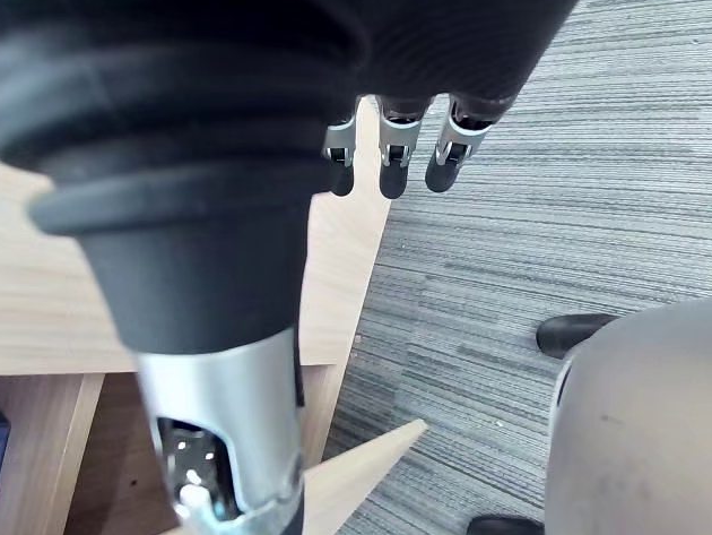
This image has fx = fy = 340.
Seen from the camera, pixel (116, 350) lies at a depth of 0.293 metres.
Pixel (362, 191) has a depth from the camera of 0.620 metres.
The distance from the camera to pixel (317, 219) is 0.550 metres.
Along the camera's viewing axis, pixel (443, 165) is 0.162 metres out.
